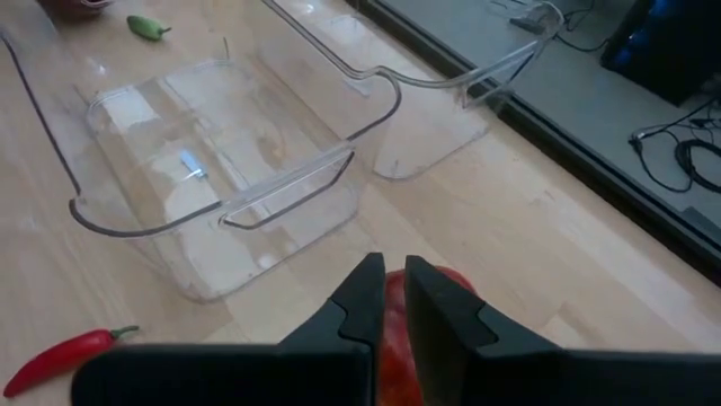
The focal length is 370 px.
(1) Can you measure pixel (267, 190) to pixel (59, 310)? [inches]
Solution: 6.7 inches or so.
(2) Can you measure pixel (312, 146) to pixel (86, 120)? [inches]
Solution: 7.7 inches or so.
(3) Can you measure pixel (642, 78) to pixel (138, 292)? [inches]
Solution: 99.3 inches or so.
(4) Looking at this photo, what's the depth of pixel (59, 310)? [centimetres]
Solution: Roughly 22.2 centimetres.
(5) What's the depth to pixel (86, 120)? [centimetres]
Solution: Estimated at 31.0 centimetres.
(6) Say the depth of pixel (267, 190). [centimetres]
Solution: Looks like 16.8 centimetres.
